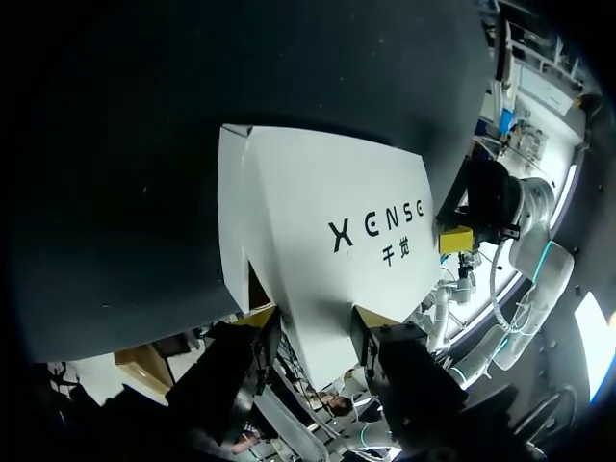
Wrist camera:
camera range to the spot at pixel (334,375) ... 5 in
more distant: the spot at pixel (262,193) or the spot at pixel (380,107) ... the spot at pixel (380,107)
the spot at pixel (380,107) to the spot at pixel (277,294) dist ... 8 in
